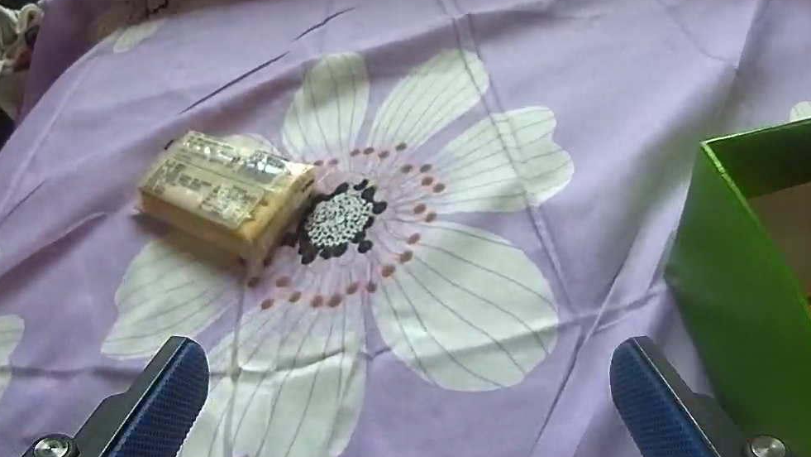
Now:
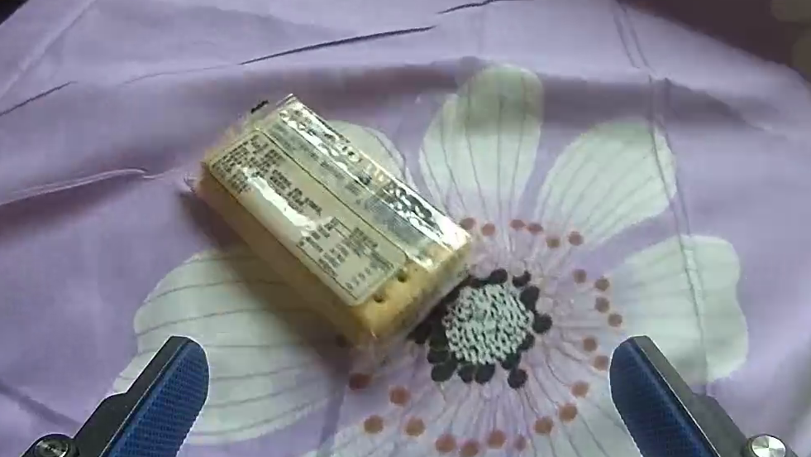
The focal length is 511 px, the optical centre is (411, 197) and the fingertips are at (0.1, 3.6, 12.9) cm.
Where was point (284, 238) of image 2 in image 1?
[189, 207]
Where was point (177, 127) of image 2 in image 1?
[121, 176]
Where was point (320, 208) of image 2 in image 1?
[210, 184]
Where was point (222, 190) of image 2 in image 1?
[152, 198]
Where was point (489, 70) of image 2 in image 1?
[321, 63]
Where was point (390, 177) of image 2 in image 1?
[254, 151]
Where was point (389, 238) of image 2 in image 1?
[254, 184]
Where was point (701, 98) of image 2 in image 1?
[508, 15]
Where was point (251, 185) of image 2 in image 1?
[167, 187]
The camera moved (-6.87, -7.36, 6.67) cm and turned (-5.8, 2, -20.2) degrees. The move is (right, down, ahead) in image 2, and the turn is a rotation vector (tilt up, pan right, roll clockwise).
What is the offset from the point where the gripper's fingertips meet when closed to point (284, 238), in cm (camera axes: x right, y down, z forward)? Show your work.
Match in image 1: (189, 207)
Lens distortion: small
With the camera's turn undone = (189, 207) rotated by (5.8, -2, 20.2) degrees = (185, 73)
Shift in y = 73 - 238 = -165 px
Pixels from centre = 73 - 197 = -124 px
Depth = (focal length * move down - pixels from centre * move ahead) / shift = (511 * (-7.36) - (-124) * 6.67) / (-165) = (-3760.96 - (-827.08)) / (-165) = -2933.88 / (-165) = 17.8 cm
Right of the camera = (x - centre x) * depth / focal length = (284 - 411) * 17.8 / 511 = -4.4 cm
Down from the camera = (y - centre y) * depth / focal length = (238 - 197) * 17.8 / 511 = 1.4 cm
Offset = (right, down, depth) - fingertips = (-4.4, 1.4, 17.8) - (0.1, 3.6, 12.9) = (-4.5, -2.2, 4.9) cm
Would the fingertips close on that exact spot? no
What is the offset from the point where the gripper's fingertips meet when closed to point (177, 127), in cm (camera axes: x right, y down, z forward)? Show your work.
Match in image 1: (121, 176)
Lens distortion: too large to triangulate
Depth by eye ≈ 20.7 cm
Right of the camera ≈ -10.3 cm
Down from the camera ≈ -3.1 cm
Offset = (right, down, depth) - fingertips = (-10.3, -3.1, 20.7) - (0.1, 3.6, 12.9) = (-10.4, -6.7, 7.8) cm
Would the fingertips close on that exact spot? no
